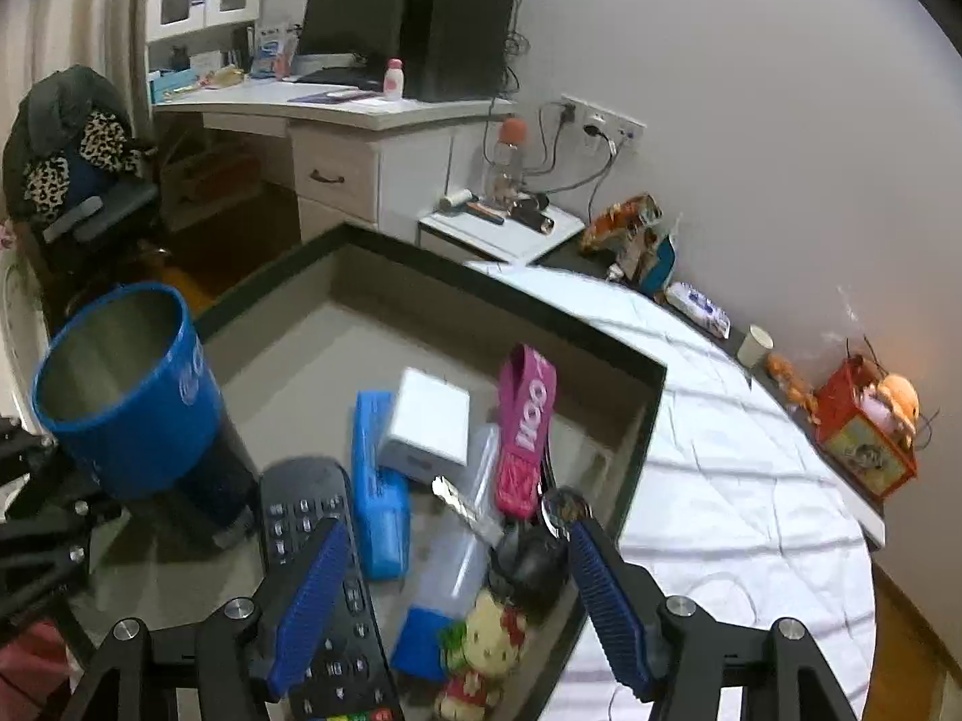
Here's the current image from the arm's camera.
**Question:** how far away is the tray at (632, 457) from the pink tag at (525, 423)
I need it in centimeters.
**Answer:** ~5.7cm

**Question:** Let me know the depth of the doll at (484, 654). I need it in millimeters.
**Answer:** Approximately 146mm.

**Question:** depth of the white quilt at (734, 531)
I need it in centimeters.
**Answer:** Maybe 21.7cm.

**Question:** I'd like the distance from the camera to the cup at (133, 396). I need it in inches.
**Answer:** That's 3.5in.

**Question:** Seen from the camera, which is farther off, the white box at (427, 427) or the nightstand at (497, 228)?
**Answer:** The nightstand lies farther out.

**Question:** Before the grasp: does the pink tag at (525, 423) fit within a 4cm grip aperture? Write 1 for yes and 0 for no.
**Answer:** 1

